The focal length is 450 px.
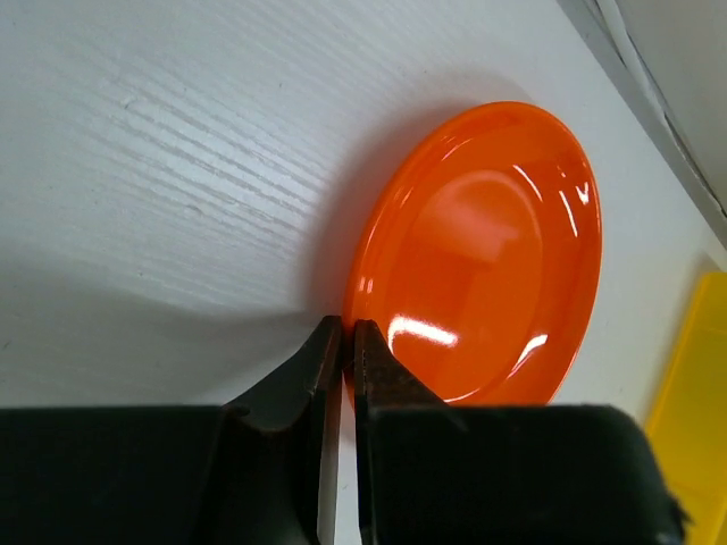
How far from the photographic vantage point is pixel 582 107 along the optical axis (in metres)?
0.21

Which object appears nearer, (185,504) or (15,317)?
(185,504)

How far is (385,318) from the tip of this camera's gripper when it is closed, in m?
0.01

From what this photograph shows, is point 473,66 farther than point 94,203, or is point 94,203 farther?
point 473,66

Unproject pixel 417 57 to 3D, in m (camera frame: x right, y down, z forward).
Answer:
(0.017, -0.075, 0.149)

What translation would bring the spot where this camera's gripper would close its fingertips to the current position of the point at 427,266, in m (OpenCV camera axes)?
(0.028, -0.021, 0.014)

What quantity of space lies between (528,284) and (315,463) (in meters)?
0.16

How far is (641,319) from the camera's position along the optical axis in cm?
30.3

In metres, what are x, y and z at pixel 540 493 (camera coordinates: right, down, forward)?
(0.012, 0.014, 0.030)

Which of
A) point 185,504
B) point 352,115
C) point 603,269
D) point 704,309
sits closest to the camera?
point 185,504

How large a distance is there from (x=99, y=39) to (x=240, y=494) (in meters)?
0.10

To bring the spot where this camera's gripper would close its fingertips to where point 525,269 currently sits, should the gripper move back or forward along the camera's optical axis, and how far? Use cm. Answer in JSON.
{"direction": "forward", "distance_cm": 4.9}

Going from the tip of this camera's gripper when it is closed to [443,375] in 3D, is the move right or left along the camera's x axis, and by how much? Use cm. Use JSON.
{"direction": "right", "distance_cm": 3.7}

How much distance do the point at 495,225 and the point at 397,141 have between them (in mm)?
57

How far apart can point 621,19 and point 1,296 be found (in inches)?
10.54

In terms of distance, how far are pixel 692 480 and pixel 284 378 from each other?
14.70 inches

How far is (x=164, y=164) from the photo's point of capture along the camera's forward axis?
0.11 metres

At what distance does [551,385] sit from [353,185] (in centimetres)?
14.4

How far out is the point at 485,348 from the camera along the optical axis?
0.636 ft

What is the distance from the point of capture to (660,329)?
32.7 cm

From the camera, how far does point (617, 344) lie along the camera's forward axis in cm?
29.0

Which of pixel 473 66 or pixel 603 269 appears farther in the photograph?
pixel 603 269

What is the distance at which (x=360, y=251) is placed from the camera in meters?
0.14

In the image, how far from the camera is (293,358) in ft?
0.34

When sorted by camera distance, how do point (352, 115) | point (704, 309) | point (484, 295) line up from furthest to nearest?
point (704, 309), point (484, 295), point (352, 115)

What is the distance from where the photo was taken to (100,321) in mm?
110

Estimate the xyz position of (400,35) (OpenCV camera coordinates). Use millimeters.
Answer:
(11, -79, 143)
